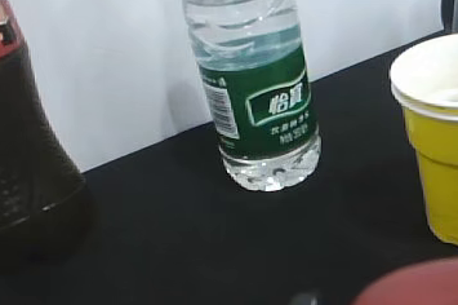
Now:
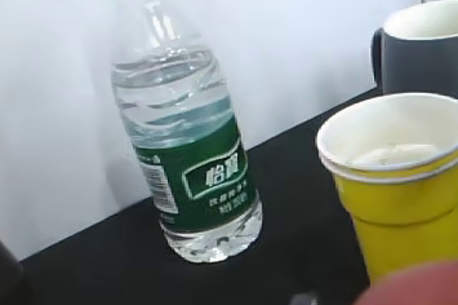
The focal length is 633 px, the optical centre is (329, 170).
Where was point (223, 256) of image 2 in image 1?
[279, 186]
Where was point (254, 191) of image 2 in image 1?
[315, 124]
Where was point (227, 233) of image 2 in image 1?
[284, 164]
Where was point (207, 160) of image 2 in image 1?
[271, 88]
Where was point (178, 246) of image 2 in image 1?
[235, 172]
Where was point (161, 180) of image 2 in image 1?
[225, 103]
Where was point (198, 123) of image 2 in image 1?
[265, 49]
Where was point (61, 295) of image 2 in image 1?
[119, 209]
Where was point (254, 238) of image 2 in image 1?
[311, 171]
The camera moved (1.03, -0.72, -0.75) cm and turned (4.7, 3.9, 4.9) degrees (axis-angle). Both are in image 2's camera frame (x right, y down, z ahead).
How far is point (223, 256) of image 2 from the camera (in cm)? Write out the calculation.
In image 1: (279, 186)
Lens distortion: small
Corrected for the turn = (279, 186) rotated by (-4.7, -3.9, -4.9) degrees = (239, 245)
Parallax in x = 239 - 223 = 16 px
Pixels from centre = 239 - 329 = -90 px
Depth = (focal length * move right - pixels from centre * move ahead) / parallax = (633 * 1.03 - (-90) * (-0.75)) / 16 = (651.99 - 67.5) / 16 = 584.49 / 16 = 36.5 cm
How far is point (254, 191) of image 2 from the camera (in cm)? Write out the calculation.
In image 1: (315, 124)
Lens distortion: small
Corrected for the turn = (315, 124) rotated by (-4.7, -3.9, -4.9) degrees = (270, 179)
Parallax in x = 270 - 254 = 16 px
Pixels from centre = 270 - 329 = -59 px
Depth = (focal length * move right - pixels from centre * move ahead) / parallax = (633 * 1.03 - (-59) * (-0.75)) / 16 = (651.99 - 44.25) / 16 = 607.74 / 16 = 38.0 cm
